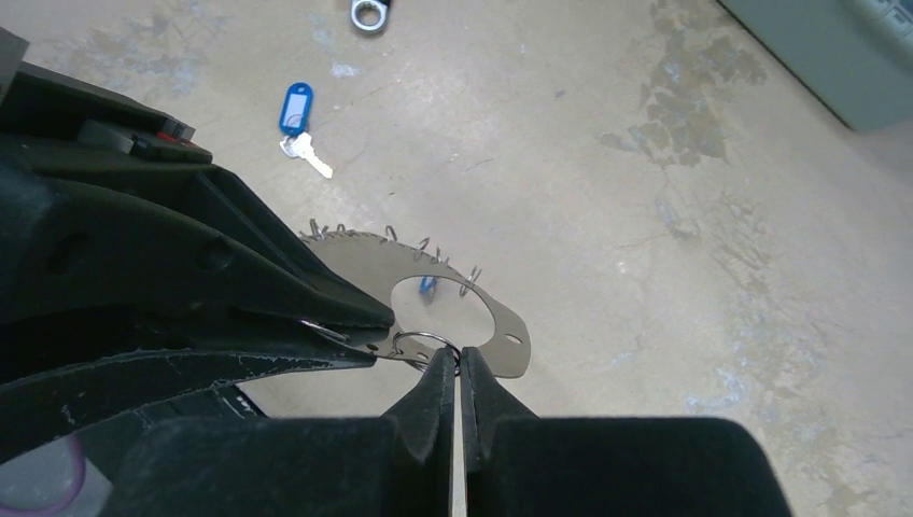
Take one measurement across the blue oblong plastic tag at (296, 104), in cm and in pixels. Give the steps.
Actual size ≈ 4.8 cm
Edge pixels: (289, 135), (302, 83)
Size in pixels = √((302 - 289)² + (135 - 83)²) = 54 px
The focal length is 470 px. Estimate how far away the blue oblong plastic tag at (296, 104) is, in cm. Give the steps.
Distance from the camera = focal length · actual size / size in pixels = 470 · 4.8 / 54 = 41.8 cm
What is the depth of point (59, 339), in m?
0.088
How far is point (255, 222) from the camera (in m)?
0.156
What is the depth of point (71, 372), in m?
0.086
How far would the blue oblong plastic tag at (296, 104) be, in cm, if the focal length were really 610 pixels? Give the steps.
Distance from the camera = focal length · actual size / size in pixels = 610 · 4.8 / 54 = 54.2 cm
